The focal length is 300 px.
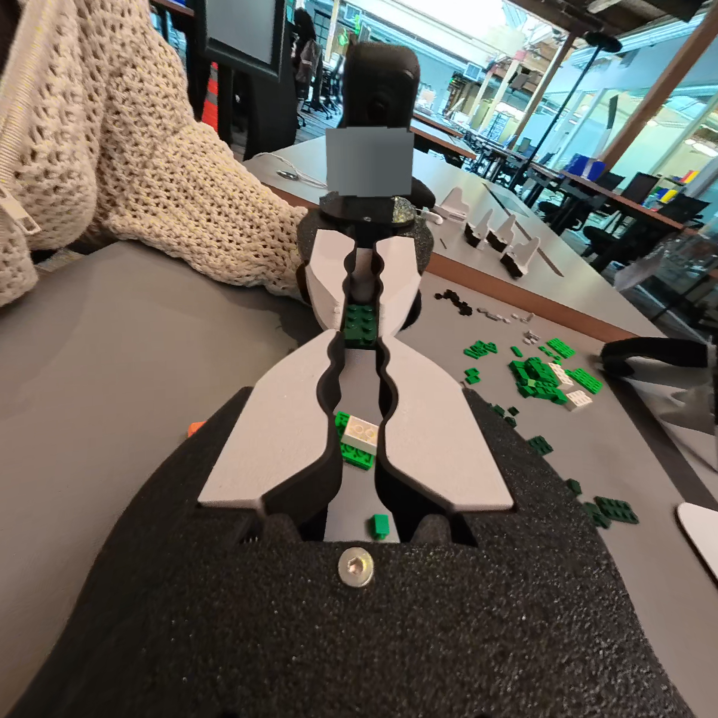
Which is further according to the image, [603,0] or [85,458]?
[603,0]

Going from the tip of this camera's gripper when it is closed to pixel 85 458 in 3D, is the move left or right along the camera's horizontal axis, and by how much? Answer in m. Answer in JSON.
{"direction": "left", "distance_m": 0.137}

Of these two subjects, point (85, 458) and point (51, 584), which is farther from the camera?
point (85, 458)

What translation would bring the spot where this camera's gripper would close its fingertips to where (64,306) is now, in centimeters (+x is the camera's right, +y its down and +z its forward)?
(-20.5, -2.7, 6.6)

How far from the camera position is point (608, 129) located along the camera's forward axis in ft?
8.526

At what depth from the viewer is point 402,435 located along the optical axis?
78 millimetres

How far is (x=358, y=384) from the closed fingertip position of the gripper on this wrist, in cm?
10.8

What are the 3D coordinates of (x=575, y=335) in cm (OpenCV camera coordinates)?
(34.0, -3.7, 47.2)

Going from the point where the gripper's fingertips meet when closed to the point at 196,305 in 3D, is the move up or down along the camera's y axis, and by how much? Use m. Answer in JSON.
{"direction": "up", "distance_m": 0.035}

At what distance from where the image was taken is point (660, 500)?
266 mm

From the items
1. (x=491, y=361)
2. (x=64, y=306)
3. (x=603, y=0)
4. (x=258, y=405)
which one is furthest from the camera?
(x=603, y=0)

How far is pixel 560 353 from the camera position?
1.323 ft

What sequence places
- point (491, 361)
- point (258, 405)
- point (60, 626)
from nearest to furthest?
1. point (258, 405)
2. point (60, 626)
3. point (491, 361)

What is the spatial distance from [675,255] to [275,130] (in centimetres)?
528.3

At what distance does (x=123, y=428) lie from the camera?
0.166 m

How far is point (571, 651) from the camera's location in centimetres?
4.1

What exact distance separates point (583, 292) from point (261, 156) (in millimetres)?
616

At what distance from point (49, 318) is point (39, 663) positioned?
0.188 meters

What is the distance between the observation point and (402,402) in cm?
8.9

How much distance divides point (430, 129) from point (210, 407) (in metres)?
3.354

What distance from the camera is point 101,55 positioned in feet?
0.690

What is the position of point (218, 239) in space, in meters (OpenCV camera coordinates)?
(-0.125, -0.106, 0.268)

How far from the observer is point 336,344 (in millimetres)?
117

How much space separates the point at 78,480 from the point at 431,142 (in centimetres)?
282.4

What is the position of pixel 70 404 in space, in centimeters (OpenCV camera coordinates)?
(-15.9, 2.5, 16.6)

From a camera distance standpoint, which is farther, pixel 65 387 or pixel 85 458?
pixel 65 387

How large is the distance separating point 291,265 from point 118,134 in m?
0.179
